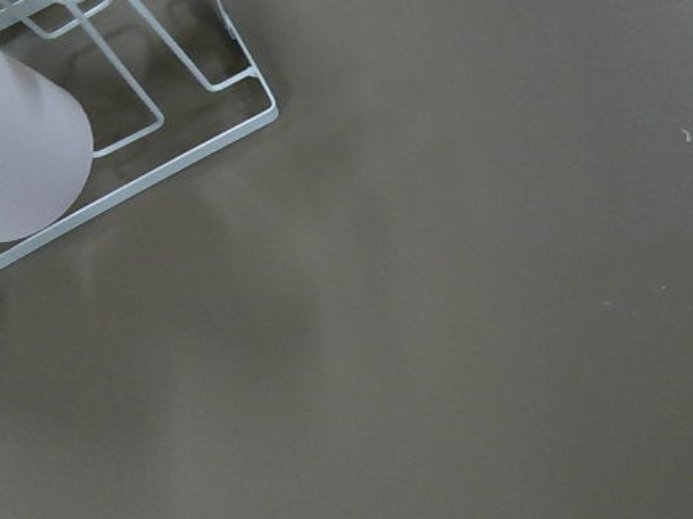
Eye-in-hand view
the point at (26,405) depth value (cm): 38.6
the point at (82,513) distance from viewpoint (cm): 37.5
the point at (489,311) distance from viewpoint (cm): 38.5
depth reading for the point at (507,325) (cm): 38.3
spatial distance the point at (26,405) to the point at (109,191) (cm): 11.7
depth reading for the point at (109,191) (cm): 40.4
